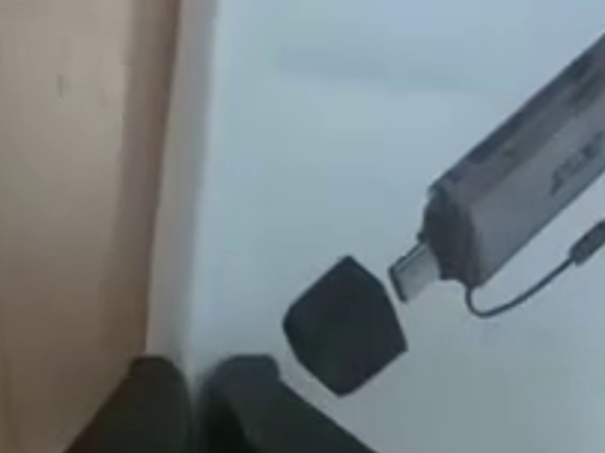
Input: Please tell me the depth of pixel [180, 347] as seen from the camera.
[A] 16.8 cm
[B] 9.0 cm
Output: [B] 9.0 cm
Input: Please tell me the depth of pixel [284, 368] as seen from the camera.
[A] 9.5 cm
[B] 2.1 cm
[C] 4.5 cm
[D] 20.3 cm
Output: [A] 9.5 cm
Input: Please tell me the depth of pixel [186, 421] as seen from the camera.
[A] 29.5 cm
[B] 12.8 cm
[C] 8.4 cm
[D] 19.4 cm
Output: [C] 8.4 cm
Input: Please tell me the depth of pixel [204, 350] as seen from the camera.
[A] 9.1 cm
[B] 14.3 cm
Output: [A] 9.1 cm
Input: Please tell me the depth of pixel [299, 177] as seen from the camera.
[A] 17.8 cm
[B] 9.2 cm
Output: [B] 9.2 cm
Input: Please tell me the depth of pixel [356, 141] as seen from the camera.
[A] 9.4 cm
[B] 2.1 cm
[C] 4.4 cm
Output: [A] 9.4 cm
